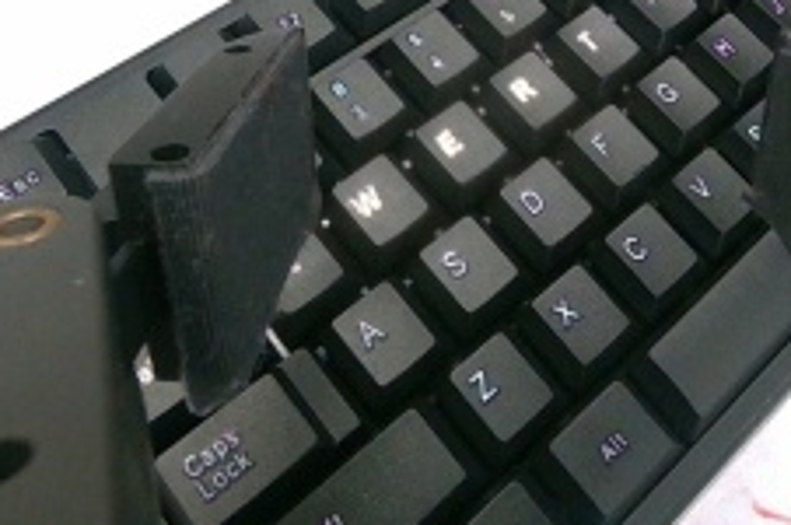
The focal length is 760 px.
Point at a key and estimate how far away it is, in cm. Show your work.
Position in the image: (757, 302)
Endpoints: (695, 305), (757, 367)
Size in the image = √((757 − 695)² + (367 − 305)²) = 88 px
Real size ≈ 1.5 cm
Distance = focal length × real size / size in the image = 760 × 1.5 / 88 = 13.0 cm
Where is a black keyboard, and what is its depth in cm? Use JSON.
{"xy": [551, 327], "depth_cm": 13.1}
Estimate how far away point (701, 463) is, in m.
0.130
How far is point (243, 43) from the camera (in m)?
0.103
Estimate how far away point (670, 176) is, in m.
0.151
